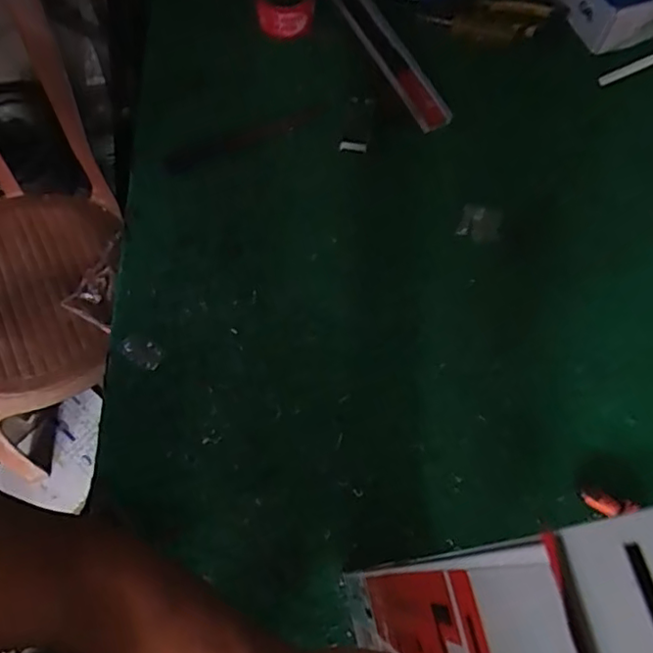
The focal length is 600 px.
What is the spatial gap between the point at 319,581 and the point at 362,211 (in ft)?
1.393

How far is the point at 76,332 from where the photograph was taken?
36.28 inches

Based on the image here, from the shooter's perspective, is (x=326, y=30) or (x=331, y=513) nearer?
(x=331, y=513)

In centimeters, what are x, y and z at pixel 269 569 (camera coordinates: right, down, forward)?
(-5.8, 24.5, 59.9)

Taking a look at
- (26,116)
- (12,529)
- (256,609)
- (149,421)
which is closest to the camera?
(12,529)

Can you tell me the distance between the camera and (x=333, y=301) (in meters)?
0.708

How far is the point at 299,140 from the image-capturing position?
0.796 m

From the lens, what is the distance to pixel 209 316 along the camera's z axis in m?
0.703

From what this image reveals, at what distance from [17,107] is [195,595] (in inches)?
47.57

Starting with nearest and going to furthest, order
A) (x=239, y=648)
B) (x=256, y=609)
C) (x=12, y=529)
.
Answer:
(x=12, y=529)
(x=239, y=648)
(x=256, y=609)

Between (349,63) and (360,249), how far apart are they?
0.280 meters

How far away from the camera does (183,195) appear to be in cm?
76.2

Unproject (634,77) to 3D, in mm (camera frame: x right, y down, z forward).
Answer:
(418, -338, 843)

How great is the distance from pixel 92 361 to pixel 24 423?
1.445 feet

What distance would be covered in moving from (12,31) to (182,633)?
3.905 ft

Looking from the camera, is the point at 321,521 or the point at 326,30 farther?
the point at 326,30

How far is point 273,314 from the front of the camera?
707 millimetres

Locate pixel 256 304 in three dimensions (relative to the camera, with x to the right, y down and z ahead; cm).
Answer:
(-8.5, -2.6, 71.4)

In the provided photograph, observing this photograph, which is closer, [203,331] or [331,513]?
[331,513]

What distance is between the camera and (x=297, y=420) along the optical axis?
25.79 inches

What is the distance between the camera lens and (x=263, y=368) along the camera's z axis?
679 mm

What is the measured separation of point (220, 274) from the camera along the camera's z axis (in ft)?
2.396

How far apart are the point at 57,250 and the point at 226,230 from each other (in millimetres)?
381
